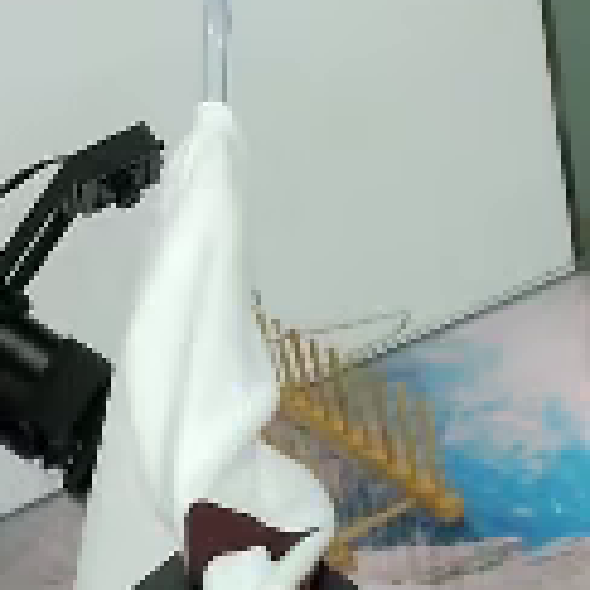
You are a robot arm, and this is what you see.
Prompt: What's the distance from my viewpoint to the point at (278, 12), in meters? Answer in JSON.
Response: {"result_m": 1.125}

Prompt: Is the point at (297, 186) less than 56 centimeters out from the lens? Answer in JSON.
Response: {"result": false}

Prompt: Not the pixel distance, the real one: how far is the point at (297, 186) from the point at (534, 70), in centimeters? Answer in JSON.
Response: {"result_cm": 30.1}

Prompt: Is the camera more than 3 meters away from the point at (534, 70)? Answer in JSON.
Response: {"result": false}

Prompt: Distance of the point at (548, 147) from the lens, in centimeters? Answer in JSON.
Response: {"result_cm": 130.6}

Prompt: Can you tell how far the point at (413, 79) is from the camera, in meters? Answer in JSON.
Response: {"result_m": 1.208}

